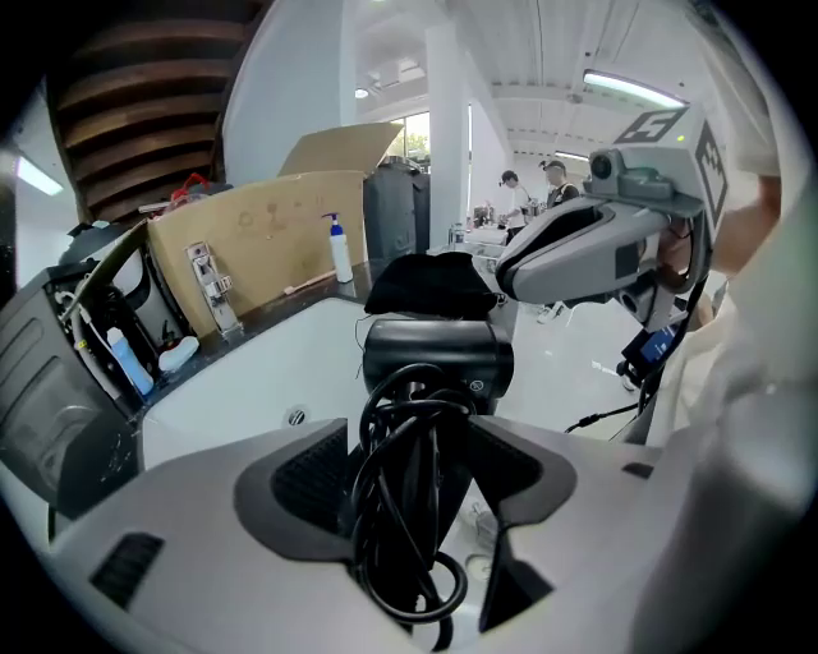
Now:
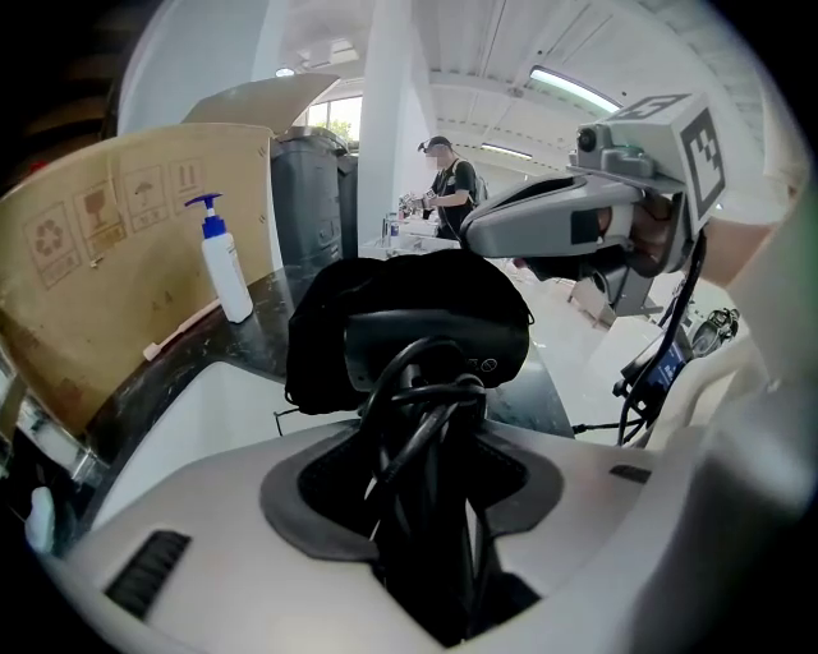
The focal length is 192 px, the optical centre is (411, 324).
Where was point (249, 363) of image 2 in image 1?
[351, 299]
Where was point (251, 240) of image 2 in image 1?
[352, 241]
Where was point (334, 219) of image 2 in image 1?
[409, 228]
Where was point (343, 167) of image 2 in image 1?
[418, 184]
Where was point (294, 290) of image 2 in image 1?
[373, 273]
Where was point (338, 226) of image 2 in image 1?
[413, 234]
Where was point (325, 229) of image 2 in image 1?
[402, 236]
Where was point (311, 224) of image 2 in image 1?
[391, 232]
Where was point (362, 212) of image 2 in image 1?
[434, 223]
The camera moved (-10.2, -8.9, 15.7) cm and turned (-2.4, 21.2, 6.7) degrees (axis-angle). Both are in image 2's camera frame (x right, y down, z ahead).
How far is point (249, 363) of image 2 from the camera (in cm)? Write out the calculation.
Same point in image 1: (351, 299)
Lens distortion: too large to triangulate
Depth by eye ~ 16.7 cm
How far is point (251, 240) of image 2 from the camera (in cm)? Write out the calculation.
Same point in image 1: (352, 241)
Lens distortion: too large to triangulate
Depth by eye ~ 27.9 cm
